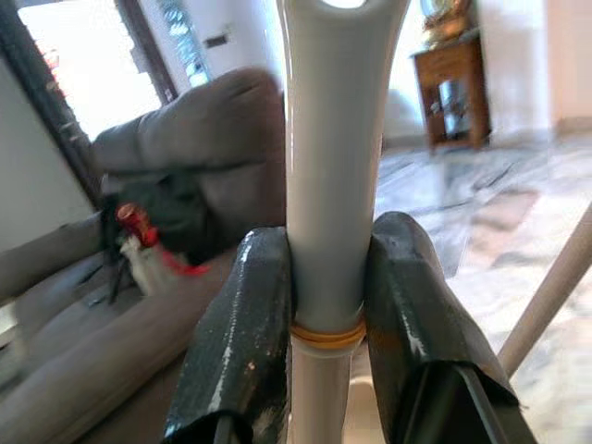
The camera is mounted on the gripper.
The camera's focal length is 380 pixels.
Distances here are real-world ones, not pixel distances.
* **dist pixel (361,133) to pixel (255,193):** 812 millimetres
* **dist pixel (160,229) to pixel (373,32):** 887 millimetres
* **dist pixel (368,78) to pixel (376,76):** 2 millimetres
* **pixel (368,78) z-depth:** 69 millimetres
